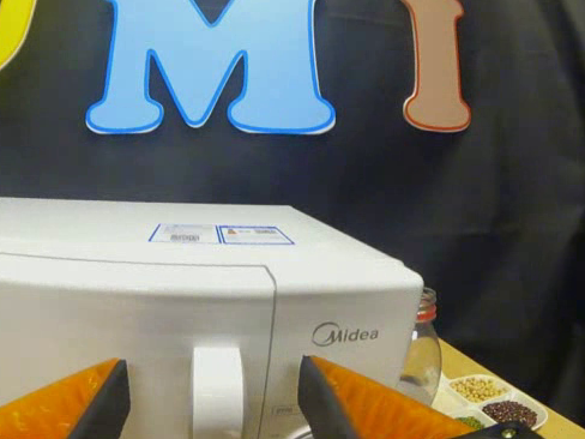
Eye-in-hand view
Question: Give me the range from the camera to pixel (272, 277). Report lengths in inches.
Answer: 6.4 inches.

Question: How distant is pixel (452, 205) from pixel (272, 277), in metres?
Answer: 0.522 metres.

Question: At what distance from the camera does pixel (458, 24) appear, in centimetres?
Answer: 56.4 centimetres.

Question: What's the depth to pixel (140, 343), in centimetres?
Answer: 14.6 centimetres.

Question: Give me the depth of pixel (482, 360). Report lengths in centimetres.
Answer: 65.3 centimetres.

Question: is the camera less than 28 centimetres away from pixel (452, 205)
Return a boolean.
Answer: False

